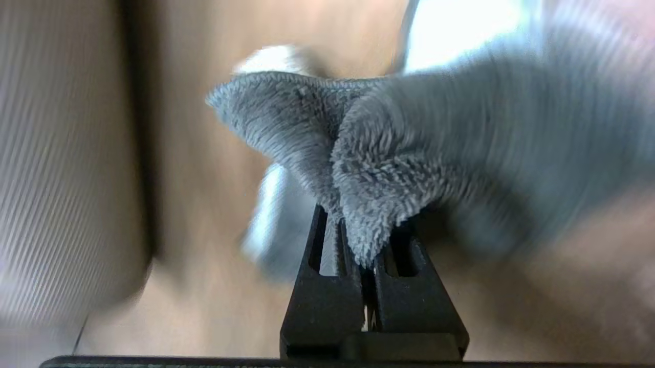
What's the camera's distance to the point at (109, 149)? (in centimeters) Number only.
25.4
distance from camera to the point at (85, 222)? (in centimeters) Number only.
26.1
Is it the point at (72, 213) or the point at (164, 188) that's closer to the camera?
point at (72, 213)
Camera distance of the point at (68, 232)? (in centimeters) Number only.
25.3
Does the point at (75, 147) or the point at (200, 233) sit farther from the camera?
point at (200, 233)
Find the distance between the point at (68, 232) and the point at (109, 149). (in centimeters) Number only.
7.2
